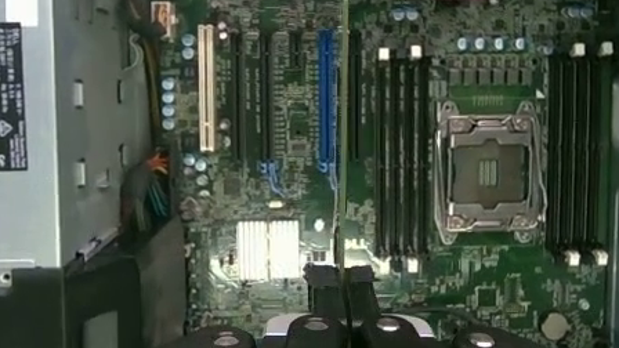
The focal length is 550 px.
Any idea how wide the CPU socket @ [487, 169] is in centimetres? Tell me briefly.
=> Maybe 8 cm.
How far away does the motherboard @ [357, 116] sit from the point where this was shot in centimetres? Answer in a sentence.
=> The depth is 38 cm.
